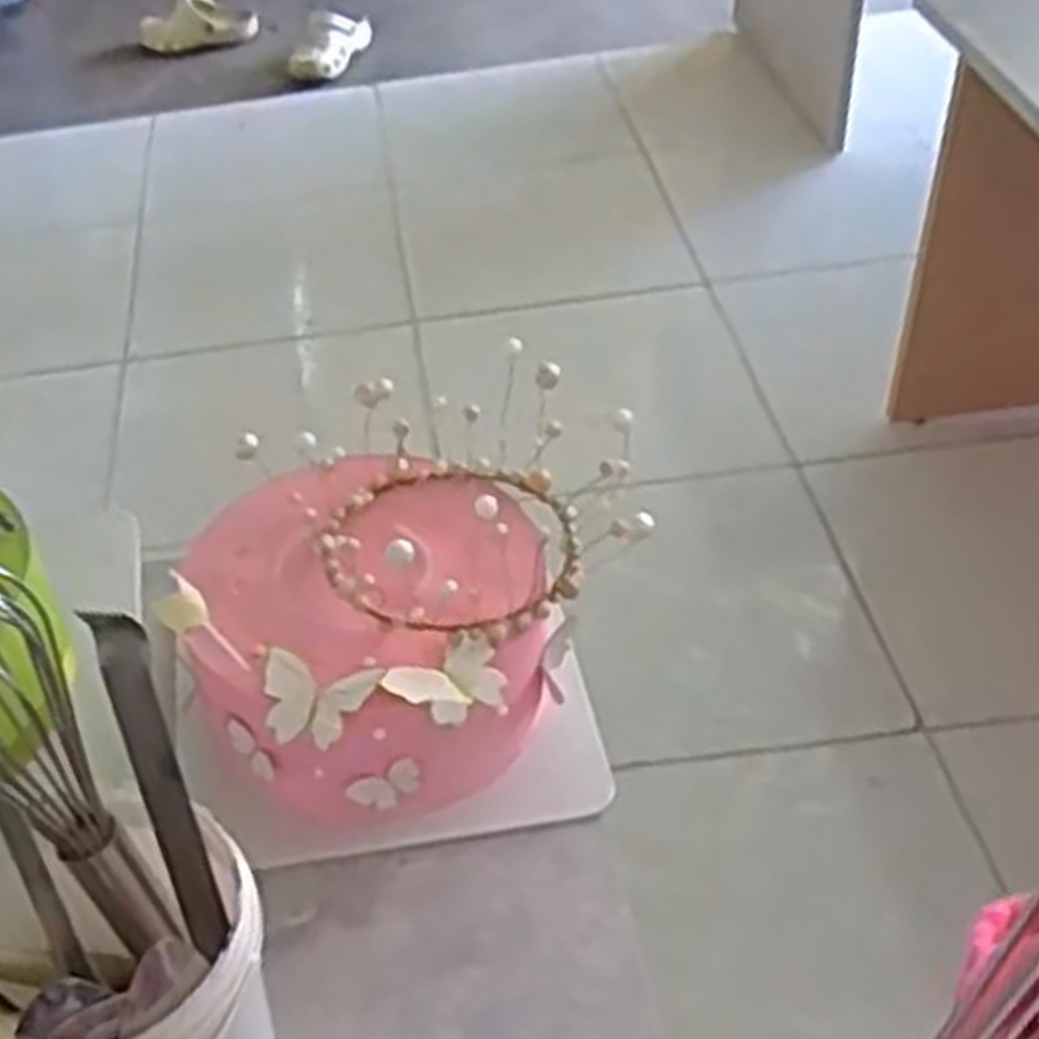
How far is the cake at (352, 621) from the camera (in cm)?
64.0
